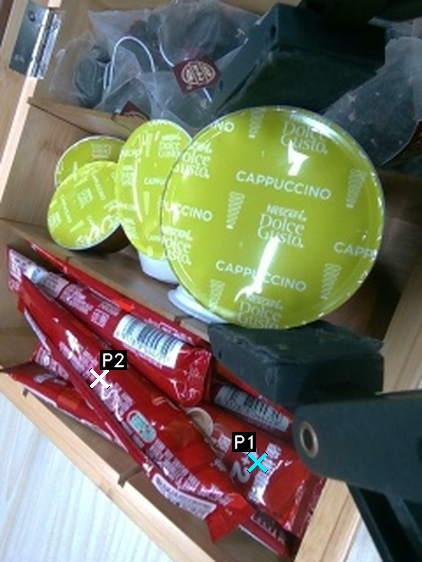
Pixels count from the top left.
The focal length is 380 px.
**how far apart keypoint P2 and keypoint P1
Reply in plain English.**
About 2.8 in apart.

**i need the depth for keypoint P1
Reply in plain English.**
I'd estimate 5.7 in.

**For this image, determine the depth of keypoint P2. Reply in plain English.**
It's about 6.3 in away.

